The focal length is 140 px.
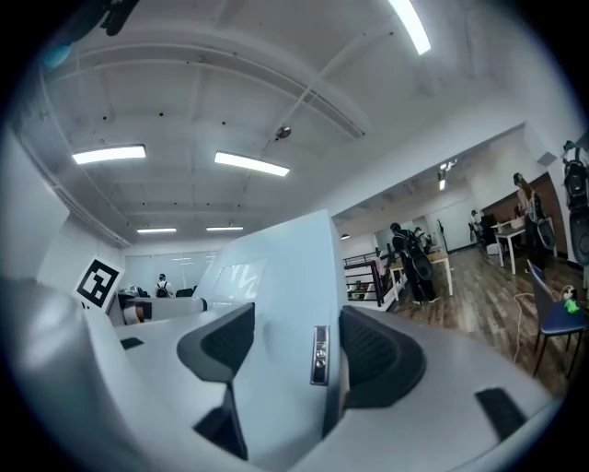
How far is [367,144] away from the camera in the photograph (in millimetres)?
2288

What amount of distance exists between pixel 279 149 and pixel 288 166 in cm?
60.1

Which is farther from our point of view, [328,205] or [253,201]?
[253,201]

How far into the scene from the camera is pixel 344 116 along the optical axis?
1867 millimetres

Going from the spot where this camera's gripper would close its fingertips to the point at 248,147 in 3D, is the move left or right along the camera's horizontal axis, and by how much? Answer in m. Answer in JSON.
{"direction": "left", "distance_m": 0.959}

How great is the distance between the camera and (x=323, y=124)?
2192 mm

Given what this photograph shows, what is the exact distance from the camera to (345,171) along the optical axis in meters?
2.758

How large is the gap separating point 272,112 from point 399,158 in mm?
2275

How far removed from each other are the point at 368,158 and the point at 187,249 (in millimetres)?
6006

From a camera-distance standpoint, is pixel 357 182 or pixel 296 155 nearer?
pixel 357 182

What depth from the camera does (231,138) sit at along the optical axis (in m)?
2.149

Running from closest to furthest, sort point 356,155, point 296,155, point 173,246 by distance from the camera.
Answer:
point 356,155 → point 296,155 → point 173,246

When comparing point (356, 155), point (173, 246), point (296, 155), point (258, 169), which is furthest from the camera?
point (173, 246)

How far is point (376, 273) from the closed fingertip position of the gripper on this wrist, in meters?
2.818

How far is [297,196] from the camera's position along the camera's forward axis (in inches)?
159.78

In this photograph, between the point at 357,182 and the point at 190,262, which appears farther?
the point at 190,262

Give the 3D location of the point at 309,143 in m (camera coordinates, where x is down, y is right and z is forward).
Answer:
(-1.980, 0.285, 2.624)

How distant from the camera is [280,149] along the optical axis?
2691mm

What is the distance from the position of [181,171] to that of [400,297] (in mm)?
5698

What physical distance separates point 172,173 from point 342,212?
4.059 meters

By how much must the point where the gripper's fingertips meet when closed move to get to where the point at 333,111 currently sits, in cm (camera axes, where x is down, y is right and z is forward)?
(-210.9, 61.9, 167.2)

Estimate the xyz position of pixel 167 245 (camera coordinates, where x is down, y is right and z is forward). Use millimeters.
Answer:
(325, -4552, 3888)

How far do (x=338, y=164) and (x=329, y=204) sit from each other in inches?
36.85

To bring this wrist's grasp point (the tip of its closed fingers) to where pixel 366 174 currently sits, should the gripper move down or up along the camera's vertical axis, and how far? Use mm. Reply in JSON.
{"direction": "up", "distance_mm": 1257}

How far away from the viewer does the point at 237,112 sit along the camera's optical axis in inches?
66.30

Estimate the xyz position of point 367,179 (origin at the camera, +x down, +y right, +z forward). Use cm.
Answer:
(-110.5, 137.9, 240.1)

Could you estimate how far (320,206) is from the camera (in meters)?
3.385
